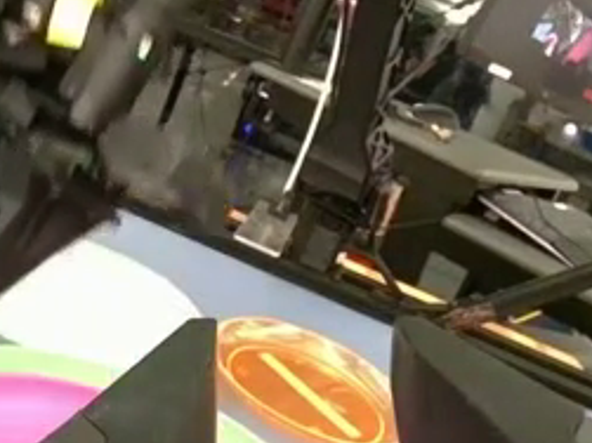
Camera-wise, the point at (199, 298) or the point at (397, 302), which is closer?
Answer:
The point at (199, 298).
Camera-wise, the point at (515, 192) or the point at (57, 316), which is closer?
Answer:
The point at (57, 316).
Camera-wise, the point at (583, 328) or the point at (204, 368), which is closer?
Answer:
The point at (204, 368).
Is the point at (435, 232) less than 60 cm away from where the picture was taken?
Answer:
No.
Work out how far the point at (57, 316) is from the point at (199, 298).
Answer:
15.1 cm.
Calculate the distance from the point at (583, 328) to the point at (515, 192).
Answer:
26.4 cm.
